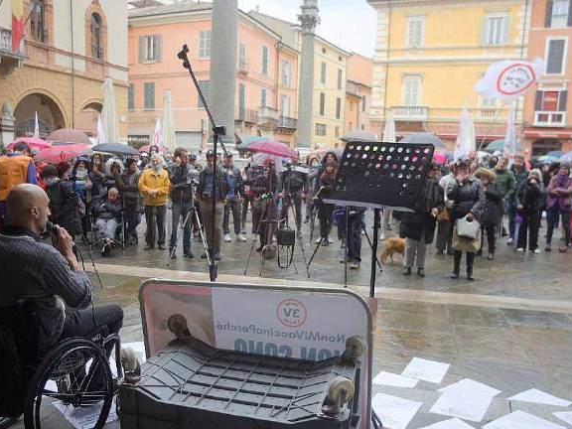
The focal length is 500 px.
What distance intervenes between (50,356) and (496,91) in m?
11.6

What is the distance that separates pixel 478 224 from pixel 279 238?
2.66 m

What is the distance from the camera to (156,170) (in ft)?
25.7

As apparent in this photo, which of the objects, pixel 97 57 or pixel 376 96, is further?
pixel 376 96

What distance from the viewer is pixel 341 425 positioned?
185 centimetres

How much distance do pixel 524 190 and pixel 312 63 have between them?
14.2m

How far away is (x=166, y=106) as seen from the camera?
14684mm

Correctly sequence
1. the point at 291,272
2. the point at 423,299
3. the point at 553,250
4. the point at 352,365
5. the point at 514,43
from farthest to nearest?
the point at 514,43, the point at 553,250, the point at 291,272, the point at 423,299, the point at 352,365

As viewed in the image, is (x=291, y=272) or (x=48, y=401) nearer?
(x=48, y=401)

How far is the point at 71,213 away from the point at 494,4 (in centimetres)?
2947

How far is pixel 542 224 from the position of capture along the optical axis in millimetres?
12611

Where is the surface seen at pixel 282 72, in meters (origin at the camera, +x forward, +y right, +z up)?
(38.96, -0.29, 10.92)

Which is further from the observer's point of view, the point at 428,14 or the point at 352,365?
the point at 428,14

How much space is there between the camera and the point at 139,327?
4498mm

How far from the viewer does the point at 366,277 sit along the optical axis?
6.90 meters

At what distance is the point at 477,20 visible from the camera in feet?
98.3

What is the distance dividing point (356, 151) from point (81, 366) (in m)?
2.33

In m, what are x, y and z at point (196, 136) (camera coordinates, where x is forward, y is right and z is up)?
(31.57, -5.67, 4.91)

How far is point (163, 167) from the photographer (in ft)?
28.5

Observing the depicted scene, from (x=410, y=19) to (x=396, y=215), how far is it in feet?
86.1

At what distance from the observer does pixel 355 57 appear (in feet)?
185

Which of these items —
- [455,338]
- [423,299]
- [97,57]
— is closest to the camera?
[455,338]

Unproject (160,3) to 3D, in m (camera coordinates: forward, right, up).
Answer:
(37.68, -9.48, 15.90)
